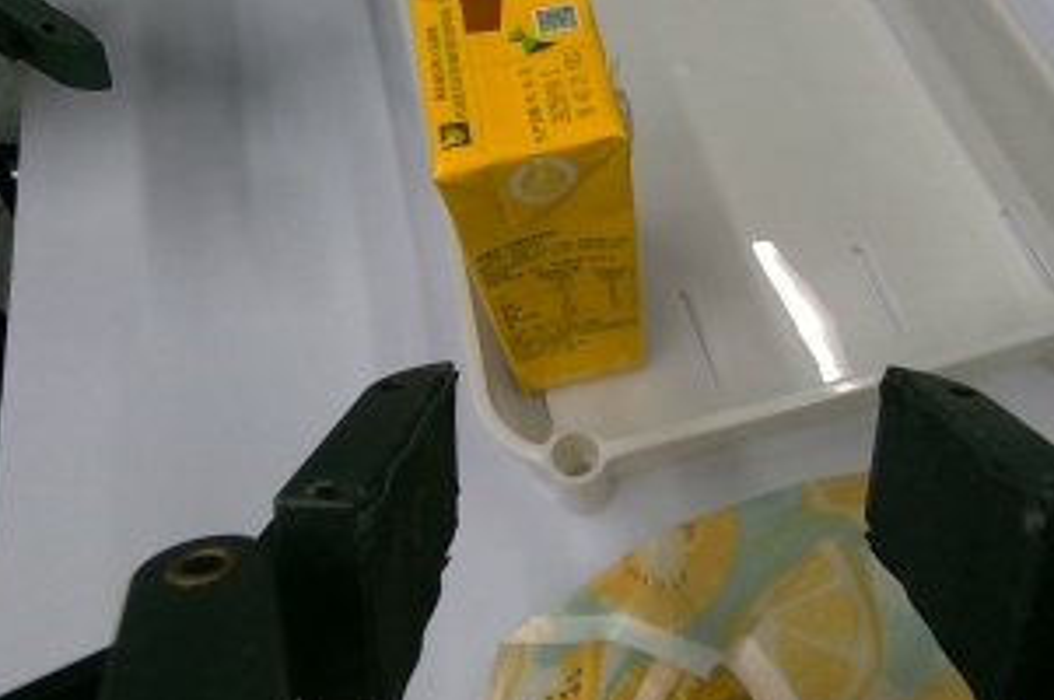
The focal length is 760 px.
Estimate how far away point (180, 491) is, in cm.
24.0
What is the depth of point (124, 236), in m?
0.29
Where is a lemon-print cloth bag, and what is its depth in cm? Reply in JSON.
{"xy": [737, 659], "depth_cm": 14.5}
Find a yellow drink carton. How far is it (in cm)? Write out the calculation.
Location: (527, 131)
Edge pixels: (442, 192), (629, 148)
Apparent size = sqrt((629 - 442)^2 + (192 - 148)^2) = 192 px
Actual size: about 3.9 cm
Distance from the camera = focal length * actual size / apparent size = 760 * 3.9 / 192 = 15.4 cm
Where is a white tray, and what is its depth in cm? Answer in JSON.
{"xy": [898, 215], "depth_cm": 26.2}
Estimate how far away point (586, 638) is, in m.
0.20
